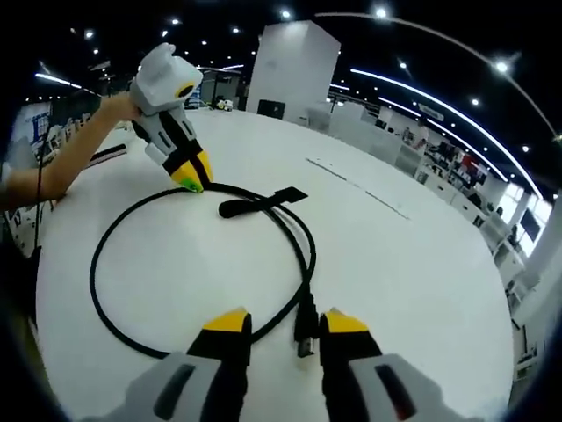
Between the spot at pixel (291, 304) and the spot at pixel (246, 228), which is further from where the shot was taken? the spot at pixel (246, 228)
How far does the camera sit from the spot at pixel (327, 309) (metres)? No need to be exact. 0.14 m
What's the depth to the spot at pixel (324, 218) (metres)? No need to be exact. 0.26 m
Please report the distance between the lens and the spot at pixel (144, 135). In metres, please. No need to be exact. 0.16 m
